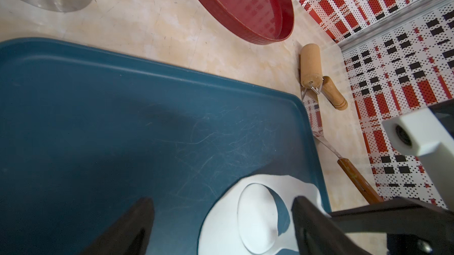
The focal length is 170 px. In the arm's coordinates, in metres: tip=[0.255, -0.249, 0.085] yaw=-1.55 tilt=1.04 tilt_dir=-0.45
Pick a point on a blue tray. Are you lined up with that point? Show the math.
Blue tray: at (100, 128)
Spot straight below the gripper: (173, 200)
Error right in the picture: about -0.062 m
Error up in the picture: about 0.047 m
Picture right, in the arm's axes = (cos(yaw), sin(yaw)) = (cos(-1.55), sin(-1.55)) = (0.021, -1.000)
Picture up, in the arm's axes = (-sin(yaw), cos(yaw)) = (1.000, 0.021)
Move = error right * picture right + error up * picture up = -0.062 * (0.021, -1.000) + 0.047 * (1.000, 0.021) = (0.046, 0.063) m
Target = tip + move = (0.255, -0.249) + (0.046, 0.063) = (0.301, -0.186) m
Distance to move = sqrt(0.046^2 + 0.063^2) = 0.078 m
Lined up (within 0.02 m)? 0.078 >= 0.02, so no
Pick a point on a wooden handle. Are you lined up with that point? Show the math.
Wooden handle: at (364, 187)
Spot straight below the gripper: (173, 200)
Error right in the picture: about 0.275 m
Error up in the picture: about 0.010 m
Picture right, in the arm's axes = (cos(yaw), sin(yaw)) = (cos(-1.55), sin(-1.55)) = (0.021, -1.000)
Picture up, in the arm's axes = (-sin(yaw), cos(yaw)) = (1.000, 0.021)
Move = error right * picture right + error up * picture up = 0.275 * (0.021, -1.000) + 0.010 * (1.000, 0.021) = (0.016, -0.275) m
Target = tip + move = (0.255, -0.249) + (0.016, -0.275) = (0.271, -0.524) m
Distance to move = sqrt(0.016^2 + (-0.275)^2) = 0.275 m
Lined up (within 0.02 m)? 0.275 >= 0.02, so no
